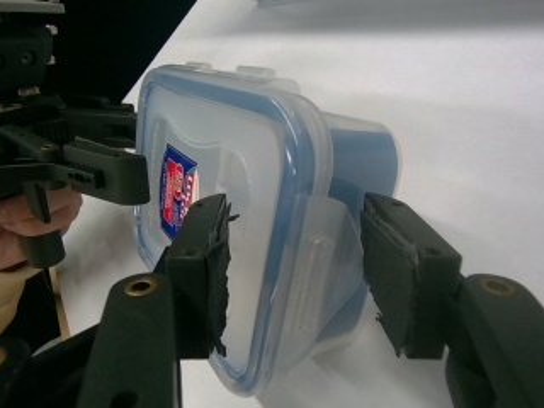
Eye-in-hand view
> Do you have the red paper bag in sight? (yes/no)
no
> Where in the image can you see the container?
(260, 211)
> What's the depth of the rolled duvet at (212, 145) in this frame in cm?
not in frame
